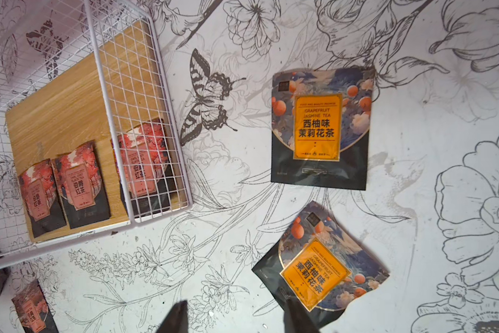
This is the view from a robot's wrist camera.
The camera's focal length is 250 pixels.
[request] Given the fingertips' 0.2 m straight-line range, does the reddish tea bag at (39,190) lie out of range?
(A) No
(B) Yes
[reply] (B) Yes
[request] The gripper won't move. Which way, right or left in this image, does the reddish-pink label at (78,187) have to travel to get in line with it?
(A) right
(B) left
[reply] (A) right
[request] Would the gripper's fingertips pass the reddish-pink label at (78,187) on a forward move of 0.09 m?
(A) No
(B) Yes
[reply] (A) No
